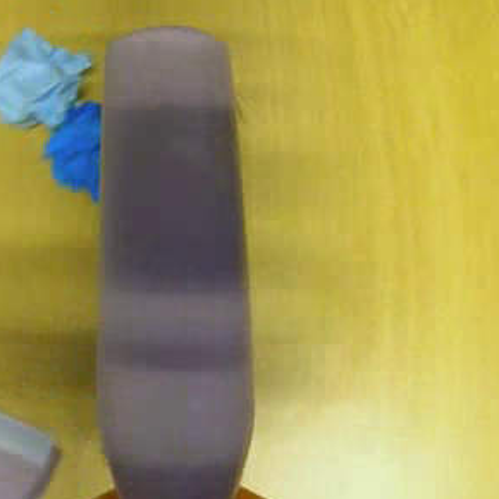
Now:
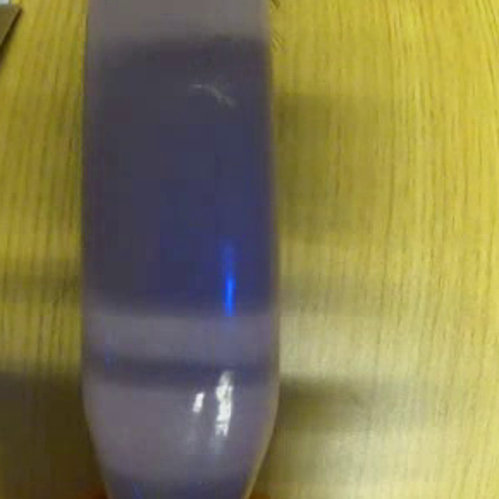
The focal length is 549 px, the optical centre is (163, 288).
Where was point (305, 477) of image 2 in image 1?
hidden
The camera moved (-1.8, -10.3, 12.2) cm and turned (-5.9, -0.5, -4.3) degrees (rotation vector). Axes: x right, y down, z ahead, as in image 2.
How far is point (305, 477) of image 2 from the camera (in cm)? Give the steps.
Same point in image 1: hidden, so can't triangulate
Depth ≈ 13.4 cm
